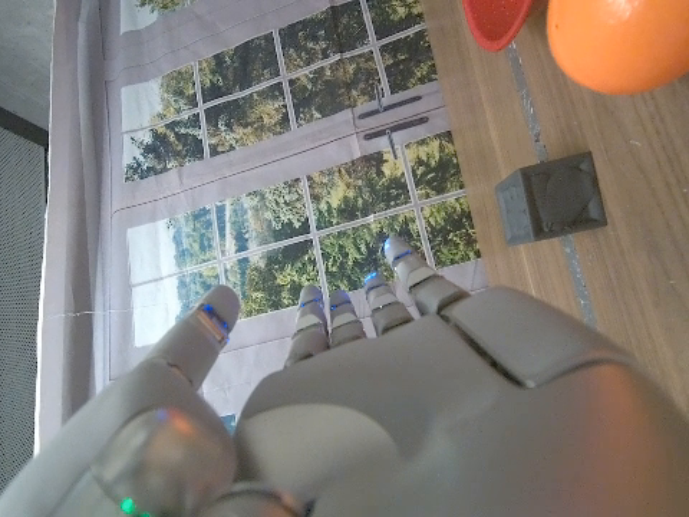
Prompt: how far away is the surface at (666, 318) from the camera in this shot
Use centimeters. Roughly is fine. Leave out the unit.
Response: 21

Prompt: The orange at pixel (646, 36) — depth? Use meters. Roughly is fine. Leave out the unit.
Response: 0.13

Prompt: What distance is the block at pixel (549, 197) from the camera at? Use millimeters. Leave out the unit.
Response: 257

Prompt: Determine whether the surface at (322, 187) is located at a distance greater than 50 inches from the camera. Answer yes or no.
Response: no

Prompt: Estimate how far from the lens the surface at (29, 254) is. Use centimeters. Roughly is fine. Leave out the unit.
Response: 126

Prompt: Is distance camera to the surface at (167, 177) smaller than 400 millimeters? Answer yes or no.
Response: no

